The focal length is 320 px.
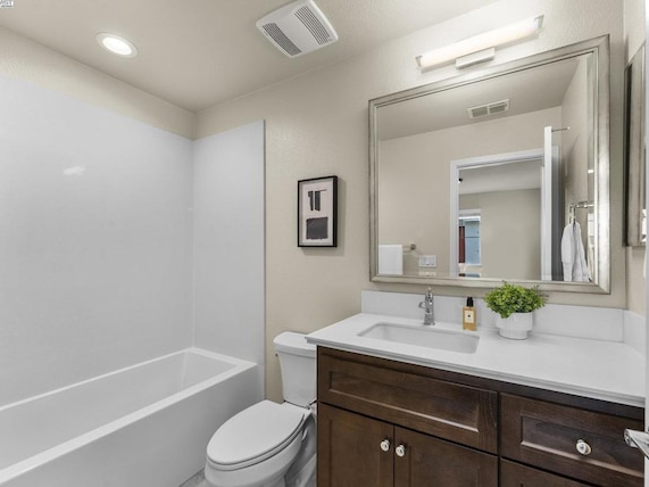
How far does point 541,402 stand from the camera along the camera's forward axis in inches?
34.6

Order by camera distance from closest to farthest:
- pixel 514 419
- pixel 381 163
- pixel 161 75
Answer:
pixel 514 419 → pixel 381 163 → pixel 161 75

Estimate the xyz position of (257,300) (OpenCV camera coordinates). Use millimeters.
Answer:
(-465, 402, 2237)

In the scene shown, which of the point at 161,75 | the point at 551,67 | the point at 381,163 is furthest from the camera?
the point at 161,75

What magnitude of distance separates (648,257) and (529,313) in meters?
0.75

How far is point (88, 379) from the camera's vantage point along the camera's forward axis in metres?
2.00

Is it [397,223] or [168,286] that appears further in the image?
[168,286]

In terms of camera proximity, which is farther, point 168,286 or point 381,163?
point 168,286

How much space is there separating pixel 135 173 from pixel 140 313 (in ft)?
3.21

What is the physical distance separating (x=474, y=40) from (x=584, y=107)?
563 millimetres

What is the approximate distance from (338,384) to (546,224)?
43.7 inches

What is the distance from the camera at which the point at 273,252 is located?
218cm

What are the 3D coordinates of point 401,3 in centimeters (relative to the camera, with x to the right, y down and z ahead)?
(36, -111, 146)

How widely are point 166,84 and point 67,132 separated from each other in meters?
0.68

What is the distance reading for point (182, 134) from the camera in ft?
8.40

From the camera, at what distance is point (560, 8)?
1.31 meters

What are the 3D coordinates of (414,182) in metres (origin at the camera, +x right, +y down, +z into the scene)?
(0.47, -0.32, 1.65)

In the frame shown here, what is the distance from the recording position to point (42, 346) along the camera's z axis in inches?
71.8

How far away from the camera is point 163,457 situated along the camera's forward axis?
5.52ft

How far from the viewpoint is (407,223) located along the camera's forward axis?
1.66 m

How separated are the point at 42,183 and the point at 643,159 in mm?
2763

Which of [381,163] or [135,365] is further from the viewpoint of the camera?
[135,365]

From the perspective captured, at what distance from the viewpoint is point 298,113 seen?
6.77ft
